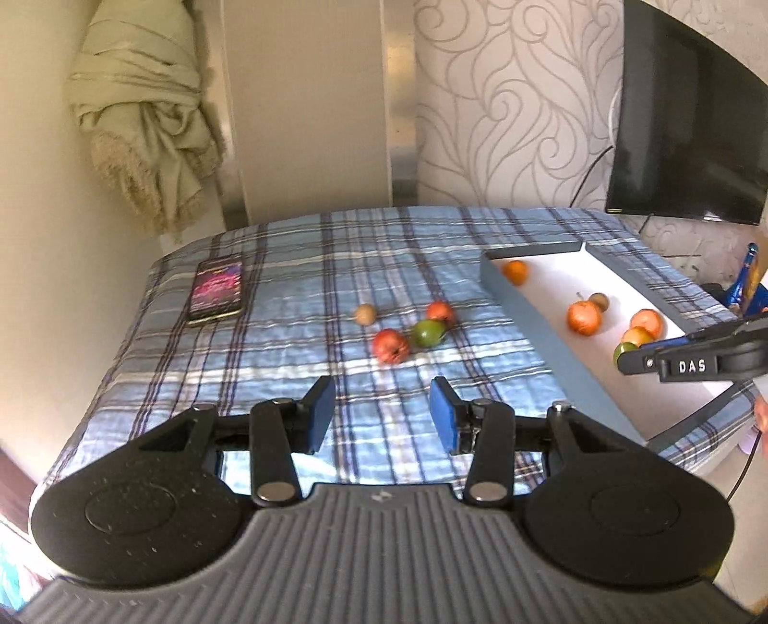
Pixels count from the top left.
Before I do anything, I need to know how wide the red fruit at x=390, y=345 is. approximately 3.5cm
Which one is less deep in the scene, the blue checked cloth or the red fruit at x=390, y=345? the red fruit
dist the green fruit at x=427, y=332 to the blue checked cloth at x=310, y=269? approximately 22.1cm
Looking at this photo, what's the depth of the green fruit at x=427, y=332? approximately 35.1cm
